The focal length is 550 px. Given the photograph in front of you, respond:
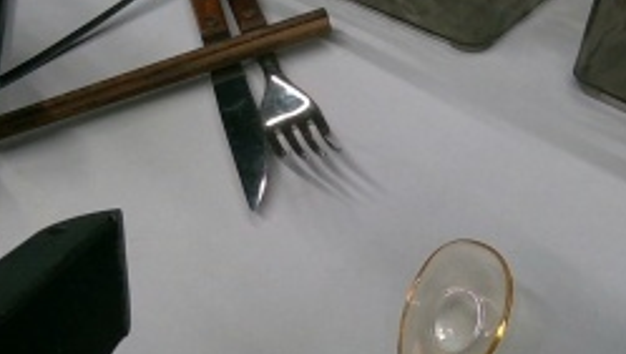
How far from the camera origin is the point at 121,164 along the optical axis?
0.214 meters

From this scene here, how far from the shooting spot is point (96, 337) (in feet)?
0.259

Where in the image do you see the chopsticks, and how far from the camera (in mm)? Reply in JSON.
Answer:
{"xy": [137, 76], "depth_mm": 232}

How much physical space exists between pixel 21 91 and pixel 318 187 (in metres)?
0.157

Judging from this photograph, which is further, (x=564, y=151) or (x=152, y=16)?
(x=152, y=16)

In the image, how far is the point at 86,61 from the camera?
10.48 inches

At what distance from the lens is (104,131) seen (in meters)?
0.228

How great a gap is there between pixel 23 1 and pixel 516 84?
0.274m

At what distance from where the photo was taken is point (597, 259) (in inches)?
6.21

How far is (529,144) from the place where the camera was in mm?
191

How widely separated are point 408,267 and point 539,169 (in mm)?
59

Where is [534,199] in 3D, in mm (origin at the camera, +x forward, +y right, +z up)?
(175, 72, -7)

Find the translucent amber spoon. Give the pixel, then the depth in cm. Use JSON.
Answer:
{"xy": [443, 327], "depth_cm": 15.0}

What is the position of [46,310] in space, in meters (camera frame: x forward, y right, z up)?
(0.067, -0.032, -0.016)

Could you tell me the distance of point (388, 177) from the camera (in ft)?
0.624

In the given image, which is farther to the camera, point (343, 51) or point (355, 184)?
point (343, 51)

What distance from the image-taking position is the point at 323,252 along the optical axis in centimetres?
17.3

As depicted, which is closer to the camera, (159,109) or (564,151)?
(564,151)

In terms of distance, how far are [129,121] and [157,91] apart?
0.020 m
